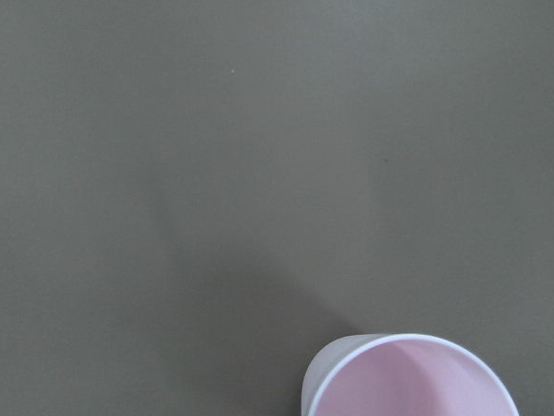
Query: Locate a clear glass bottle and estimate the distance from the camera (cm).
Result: I don't see a clear glass bottle.
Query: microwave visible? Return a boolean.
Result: False
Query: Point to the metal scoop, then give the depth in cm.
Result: I can't see the metal scoop here.
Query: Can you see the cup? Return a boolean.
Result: True
